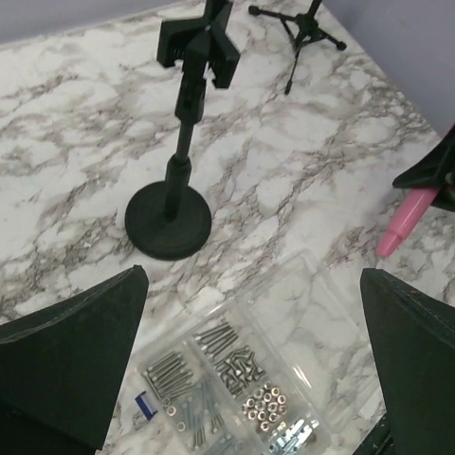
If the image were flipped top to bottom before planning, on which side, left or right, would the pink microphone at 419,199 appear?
Right
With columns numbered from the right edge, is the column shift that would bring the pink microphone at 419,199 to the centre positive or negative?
Positive
